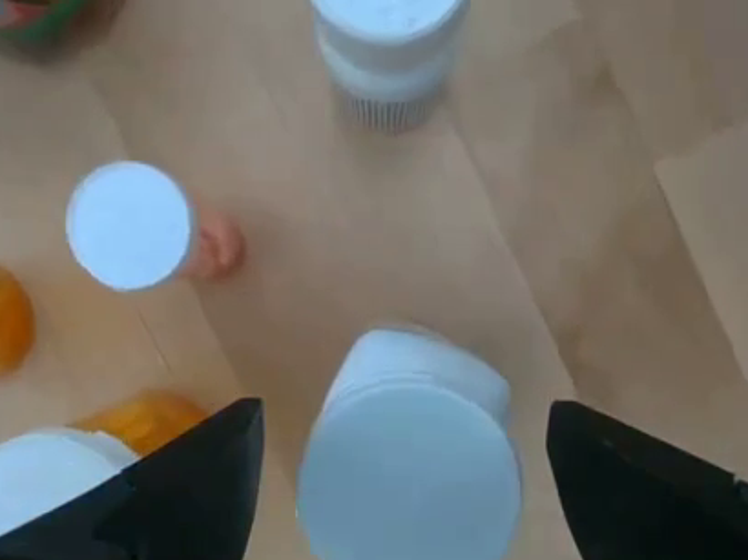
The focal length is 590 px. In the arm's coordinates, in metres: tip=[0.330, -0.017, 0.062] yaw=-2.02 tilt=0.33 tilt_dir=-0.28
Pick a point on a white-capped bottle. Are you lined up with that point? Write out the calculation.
White-capped bottle: at (409, 482)
Spot straight below the gripper: (410, 431)
Gap right in the image ≈ -0.001 m
Gap up in the image ≈ -0.005 m
Image right, in the arm's axes = (cos(yaw), sin(yaw)) = (cos(-2.02), sin(-2.02)) = (-0.434, -0.901)
Image up, in the arm's axes = (-sin(yaw), cos(yaw)) = (0.901, -0.434)
Move = gap right · image right + gap up · image up = -0.001 · (-0.434, -0.901) + (-0.005) · (0.901, -0.434) = (-0.004, 0.003) m
Goal = tip + move = (0.330, -0.017) + (-0.004, 0.003) = (0.326, -0.014) m
Length of the move = √((-0.004)² + 0.003²) = 0.005 m
Lined up (within 0.02 m)? 0.005 < 0.02, so yes
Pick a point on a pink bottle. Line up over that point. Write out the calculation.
Pink bottle: at (137, 227)
Spot straight below the gripper: (410, 431)
Gap right in the image ≈ -0.055 m
Gap up in the image ≈ 0.040 m
Image right, in the arm's axes = (cos(yaw), sin(yaw)) = (cos(-2.02), sin(-2.02)) = (-0.434, -0.901)
Image up, in the arm's axes = (-sin(yaw), cos(yaw)) = (0.901, -0.434)
Move = gap right · image right + gap up · image up = -0.055 · (-0.434, -0.901) + 0.040 · (0.901, -0.434) = (0.060, 0.032) m
Goal = tip + move = (0.330, -0.017) + (0.060, 0.032) = (0.390, 0.015) m
Length of the move = √(0.060² + 0.032²) = 0.068 m
Lined up before moving (within 0.02 m)? 0.068 ≥ 0.02, so no
